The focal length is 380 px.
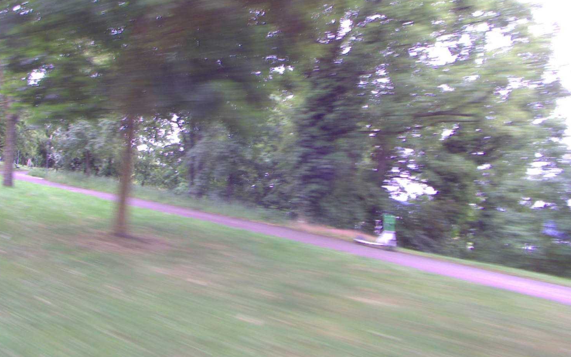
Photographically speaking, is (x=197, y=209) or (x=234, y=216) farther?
(x=197, y=209)

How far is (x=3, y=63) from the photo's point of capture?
562 centimetres

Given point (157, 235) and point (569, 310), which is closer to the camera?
point (569, 310)

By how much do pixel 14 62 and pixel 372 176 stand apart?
54.5ft

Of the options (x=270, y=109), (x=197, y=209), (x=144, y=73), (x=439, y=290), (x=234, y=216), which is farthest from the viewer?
(x=197, y=209)

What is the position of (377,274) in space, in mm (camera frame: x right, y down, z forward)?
(1673, 1696, 7088)

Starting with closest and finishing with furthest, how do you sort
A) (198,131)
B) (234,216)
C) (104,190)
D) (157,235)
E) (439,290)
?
(198,131)
(439,290)
(157,235)
(234,216)
(104,190)

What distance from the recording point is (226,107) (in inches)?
199

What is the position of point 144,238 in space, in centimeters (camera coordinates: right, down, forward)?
(-268, 110, 703)

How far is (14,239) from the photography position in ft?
19.2

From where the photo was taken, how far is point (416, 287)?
20.9ft

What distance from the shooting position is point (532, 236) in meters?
14.3

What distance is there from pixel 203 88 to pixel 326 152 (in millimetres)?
11054

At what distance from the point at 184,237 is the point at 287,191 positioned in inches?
895

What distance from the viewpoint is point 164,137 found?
90.8 ft

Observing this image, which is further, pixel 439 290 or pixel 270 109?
pixel 270 109

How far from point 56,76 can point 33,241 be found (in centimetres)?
269

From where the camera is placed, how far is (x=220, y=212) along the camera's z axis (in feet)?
55.8

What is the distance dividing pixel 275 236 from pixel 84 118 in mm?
6054

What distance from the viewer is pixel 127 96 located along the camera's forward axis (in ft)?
16.0

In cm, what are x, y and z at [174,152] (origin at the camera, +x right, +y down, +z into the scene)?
(-732, -163, 2468)

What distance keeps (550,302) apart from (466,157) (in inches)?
650

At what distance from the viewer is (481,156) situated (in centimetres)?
2262
